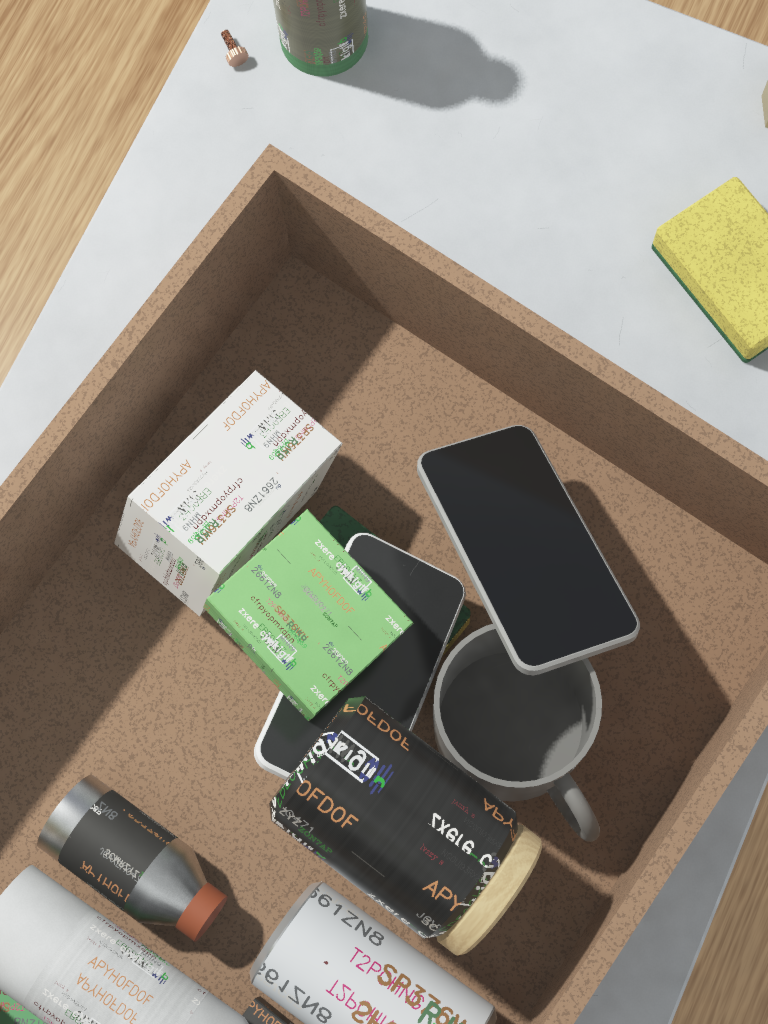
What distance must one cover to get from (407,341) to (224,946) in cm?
37.6

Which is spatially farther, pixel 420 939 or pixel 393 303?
pixel 393 303

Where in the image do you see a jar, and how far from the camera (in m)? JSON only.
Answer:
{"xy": [406, 826], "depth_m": 0.775}

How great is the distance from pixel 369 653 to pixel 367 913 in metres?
0.165

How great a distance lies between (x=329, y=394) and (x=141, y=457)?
0.397 ft

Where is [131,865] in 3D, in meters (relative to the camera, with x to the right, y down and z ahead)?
(-0.137, 0.192, 0.878)

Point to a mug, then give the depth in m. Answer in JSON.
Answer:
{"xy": [518, 725], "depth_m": 0.936}

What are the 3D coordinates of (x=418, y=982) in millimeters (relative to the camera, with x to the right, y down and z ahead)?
(18, 246, 849)

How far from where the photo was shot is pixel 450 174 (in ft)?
3.391

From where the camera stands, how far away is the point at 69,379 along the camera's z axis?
1.006 metres

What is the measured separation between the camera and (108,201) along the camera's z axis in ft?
3.399

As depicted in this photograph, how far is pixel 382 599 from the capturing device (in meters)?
0.861

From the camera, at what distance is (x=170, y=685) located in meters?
0.952

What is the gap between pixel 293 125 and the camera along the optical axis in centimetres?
104.6

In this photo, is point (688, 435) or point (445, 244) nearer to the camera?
point (688, 435)

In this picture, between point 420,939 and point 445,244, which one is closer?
point 420,939

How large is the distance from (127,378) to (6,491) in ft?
0.306

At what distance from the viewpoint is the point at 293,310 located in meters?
1.010

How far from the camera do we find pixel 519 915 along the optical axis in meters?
0.913
